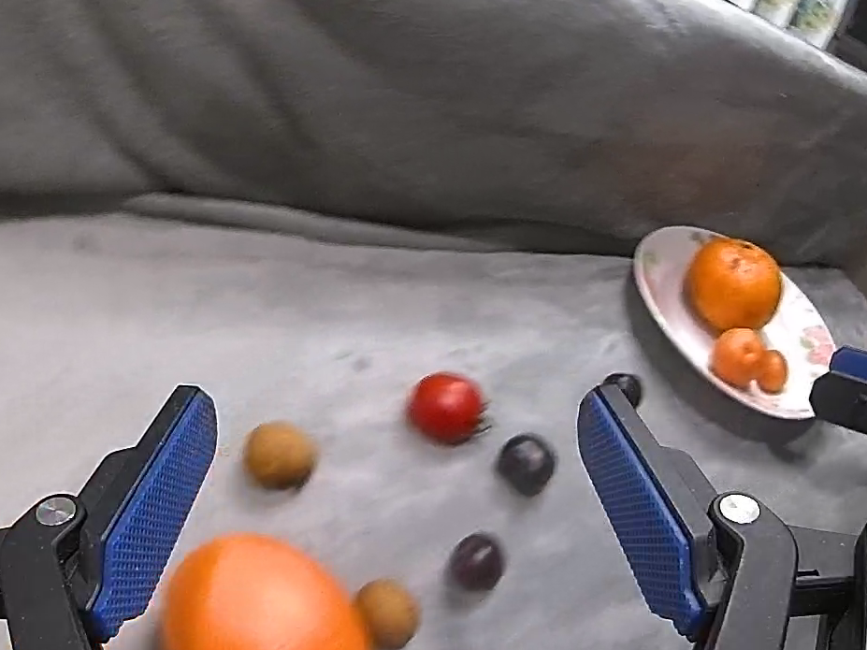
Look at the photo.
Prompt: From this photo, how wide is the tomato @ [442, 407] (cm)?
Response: Something like 3.7 centimeters.

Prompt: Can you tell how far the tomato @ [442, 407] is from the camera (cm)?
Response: Close to 25.1 centimeters.

